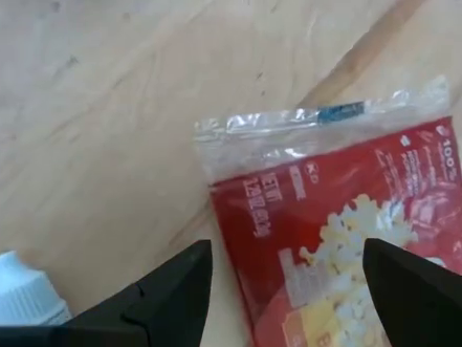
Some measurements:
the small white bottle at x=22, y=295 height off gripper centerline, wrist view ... down: 2 millimeters
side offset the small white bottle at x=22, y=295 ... left: 73 millimeters
